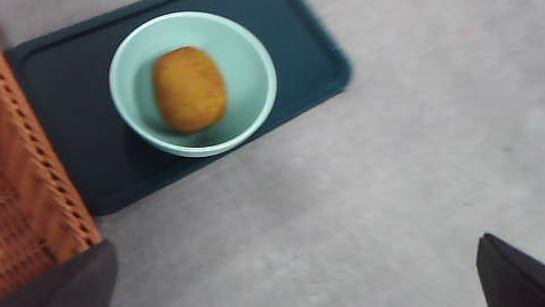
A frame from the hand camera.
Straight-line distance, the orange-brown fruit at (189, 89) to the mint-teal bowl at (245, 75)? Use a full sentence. As the crow flies, the orange-brown fruit at (189, 89) to the mint-teal bowl at (245, 75) is 55 mm.
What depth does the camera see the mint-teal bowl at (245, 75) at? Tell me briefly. The depth of the mint-teal bowl at (245, 75) is 435 mm.
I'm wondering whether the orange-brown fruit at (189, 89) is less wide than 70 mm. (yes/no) Yes.
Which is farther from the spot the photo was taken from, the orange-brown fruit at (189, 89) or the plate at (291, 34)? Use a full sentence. Comparing the orange-brown fruit at (189, 89) with the plate at (291, 34), the object at greater depth is the plate.
